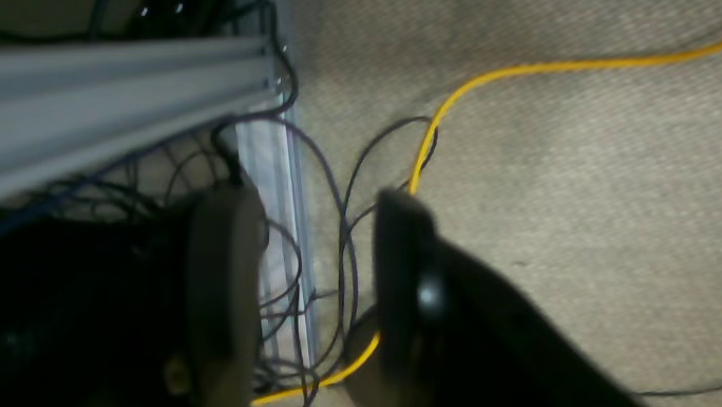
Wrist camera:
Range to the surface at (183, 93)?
Approximately 390mm
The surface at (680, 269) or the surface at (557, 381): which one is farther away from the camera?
The surface at (680, 269)
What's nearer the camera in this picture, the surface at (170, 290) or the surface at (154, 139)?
The surface at (170, 290)
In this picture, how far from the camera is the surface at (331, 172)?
Approximately 665mm
